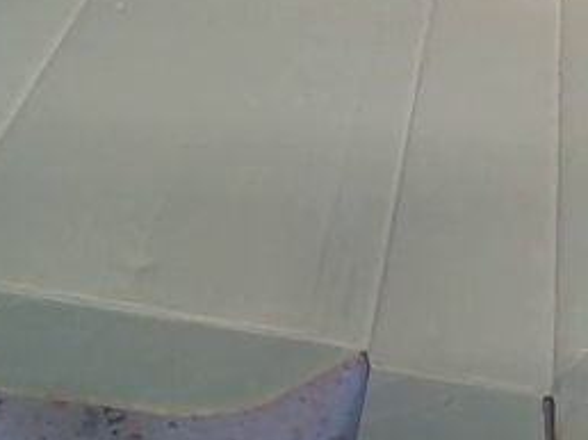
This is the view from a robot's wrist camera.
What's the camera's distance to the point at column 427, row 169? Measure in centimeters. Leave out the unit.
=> 22.5
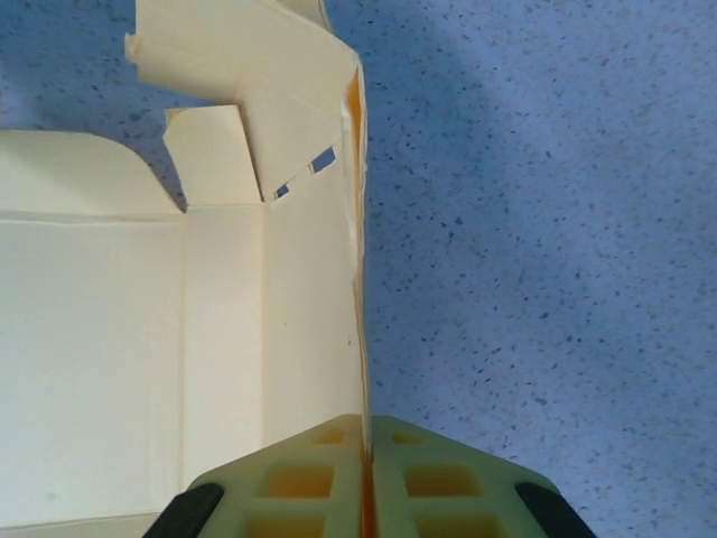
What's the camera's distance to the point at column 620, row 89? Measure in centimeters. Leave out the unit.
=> 26.5
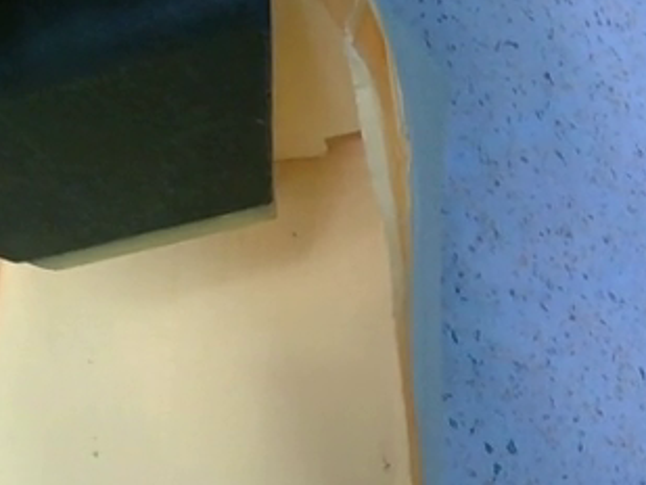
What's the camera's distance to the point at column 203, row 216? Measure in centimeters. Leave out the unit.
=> 11.2
